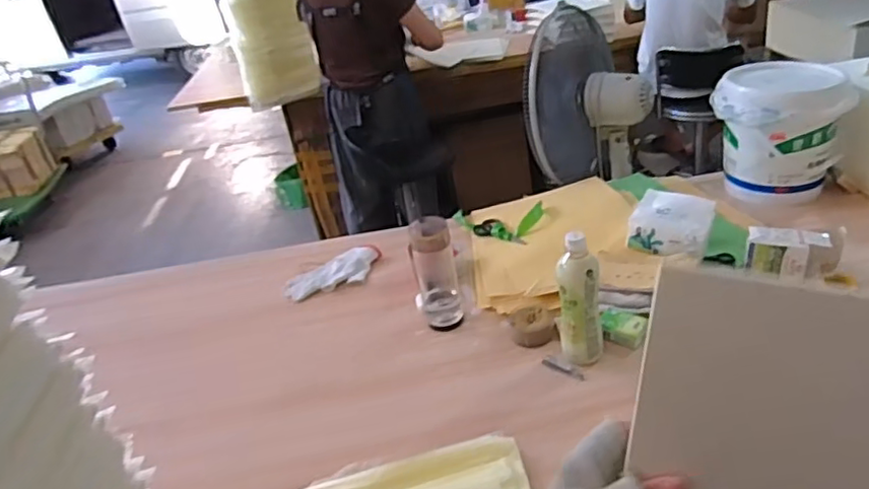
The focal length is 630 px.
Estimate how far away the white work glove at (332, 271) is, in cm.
130.4
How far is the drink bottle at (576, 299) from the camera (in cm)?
95.3
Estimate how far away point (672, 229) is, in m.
1.19
